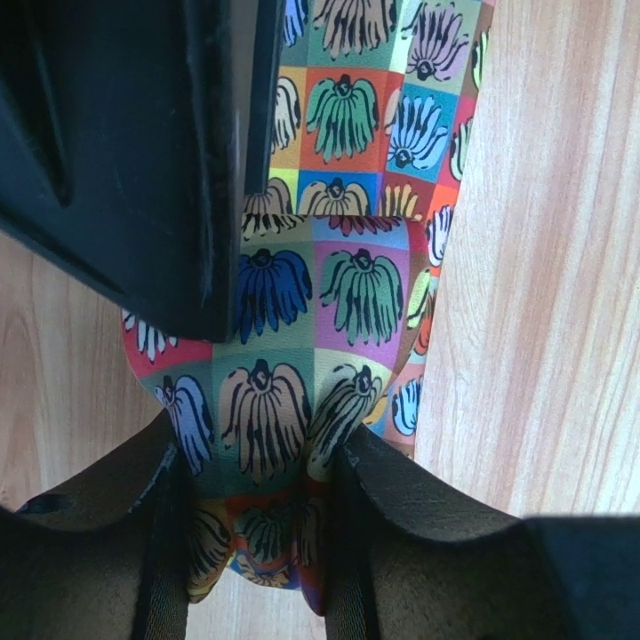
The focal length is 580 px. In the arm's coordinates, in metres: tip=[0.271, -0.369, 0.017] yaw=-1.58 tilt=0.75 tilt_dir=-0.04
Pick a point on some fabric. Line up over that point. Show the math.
Fabric: at (268, 394)
Going straight down, the gripper lands at: (260, 399)
Gap right in the image ≈ 0.001 m
Gap up in the image ≈ 0.013 m
Image right, in the arm's axes = (cos(yaw), sin(yaw)) = (cos(-1.58), sin(-1.58)) = (-0.009, -1.000)
Image up, in the arm's axes = (-sin(yaw), cos(yaw)) = (1.000, -0.009)
Move = gap right · image right + gap up · image up = 0.001 · (-0.009, -1.000) + 0.013 · (1.000, -0.009) = (0.013, -0.001) m
Goal = tip + move = (0.271, -0.369) + (0.013, -0.001) = (0.284, -0.370) m
Length of the move = √(0.013² + (-0.001)²) = 0.013 m
Lined up before the move (within 0.02 m)? 0.013 < 0.02, so yes
